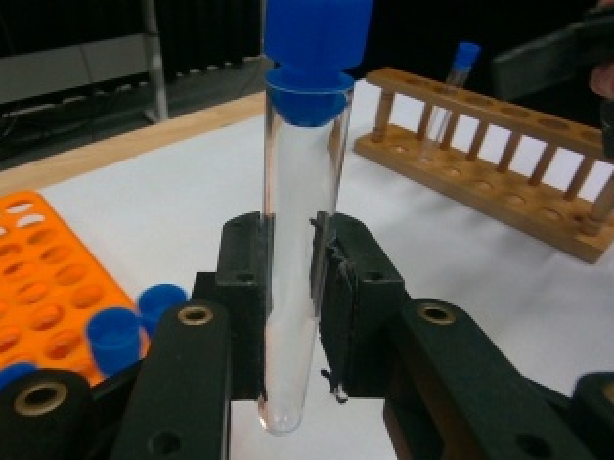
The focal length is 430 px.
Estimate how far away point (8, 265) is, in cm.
24.9
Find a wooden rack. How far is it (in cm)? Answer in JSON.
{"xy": [577, 224], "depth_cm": 34.6}
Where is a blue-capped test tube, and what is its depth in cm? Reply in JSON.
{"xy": [315, 28], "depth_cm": 5.6}
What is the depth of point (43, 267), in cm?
24.8
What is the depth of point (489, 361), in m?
0.060
